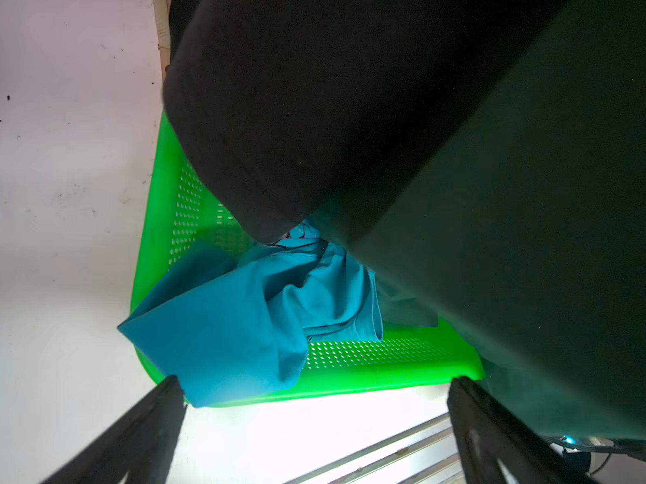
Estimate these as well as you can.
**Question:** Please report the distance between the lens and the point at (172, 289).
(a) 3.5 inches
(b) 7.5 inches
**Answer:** b

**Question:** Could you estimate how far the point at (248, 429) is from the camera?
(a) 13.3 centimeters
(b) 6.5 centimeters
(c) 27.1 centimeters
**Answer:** c

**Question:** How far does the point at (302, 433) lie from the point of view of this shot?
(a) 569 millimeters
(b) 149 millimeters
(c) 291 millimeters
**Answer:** c

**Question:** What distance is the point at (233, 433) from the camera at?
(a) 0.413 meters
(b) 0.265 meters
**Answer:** b

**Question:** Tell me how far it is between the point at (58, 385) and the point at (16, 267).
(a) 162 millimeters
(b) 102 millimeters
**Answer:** b

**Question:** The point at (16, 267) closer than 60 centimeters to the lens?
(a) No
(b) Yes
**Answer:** b

